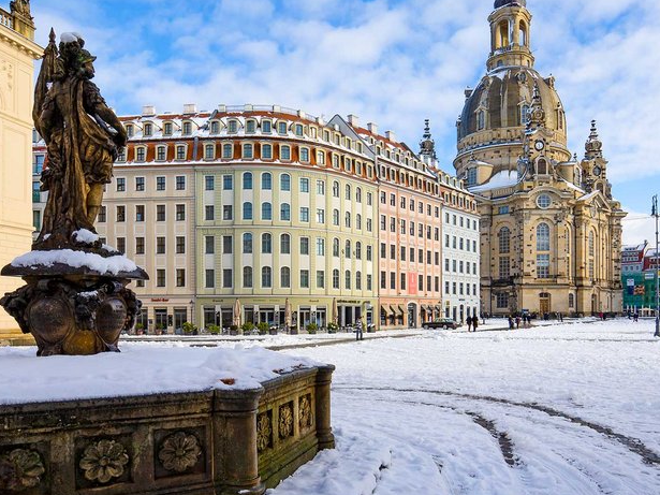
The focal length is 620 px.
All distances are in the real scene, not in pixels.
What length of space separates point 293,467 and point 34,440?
2.94 m

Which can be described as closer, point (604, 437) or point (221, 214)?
point (604, 437)

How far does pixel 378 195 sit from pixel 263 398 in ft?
186

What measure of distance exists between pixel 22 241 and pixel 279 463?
23.5 m

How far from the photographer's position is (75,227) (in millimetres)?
7454

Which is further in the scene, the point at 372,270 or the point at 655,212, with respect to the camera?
the point at 372,270

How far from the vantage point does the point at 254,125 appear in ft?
172

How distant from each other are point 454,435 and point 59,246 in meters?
6.19

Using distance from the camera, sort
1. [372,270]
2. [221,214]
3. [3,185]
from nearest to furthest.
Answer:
[3,185] < [221,214] < [372,270]

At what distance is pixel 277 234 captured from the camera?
52546 mm

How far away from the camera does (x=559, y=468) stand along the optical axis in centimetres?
775

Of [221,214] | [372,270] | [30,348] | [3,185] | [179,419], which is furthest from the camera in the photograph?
[372,270]

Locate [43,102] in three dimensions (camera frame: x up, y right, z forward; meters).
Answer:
(1.87, -3.69, 7.62)

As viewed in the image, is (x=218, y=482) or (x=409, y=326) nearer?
(x=218, y=482)

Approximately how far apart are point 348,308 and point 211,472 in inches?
2071

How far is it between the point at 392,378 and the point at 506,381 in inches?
112

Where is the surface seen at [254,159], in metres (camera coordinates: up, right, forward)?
(7.38, -6.33, 51.56)

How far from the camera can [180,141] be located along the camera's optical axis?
51.8 metres

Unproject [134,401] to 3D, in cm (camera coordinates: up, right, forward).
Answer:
(-125, -159, 493)

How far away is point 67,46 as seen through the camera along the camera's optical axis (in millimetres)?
7519

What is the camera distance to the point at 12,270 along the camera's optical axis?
6800 millimetres

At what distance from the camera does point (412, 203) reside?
68351mm

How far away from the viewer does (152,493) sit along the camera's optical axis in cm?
506
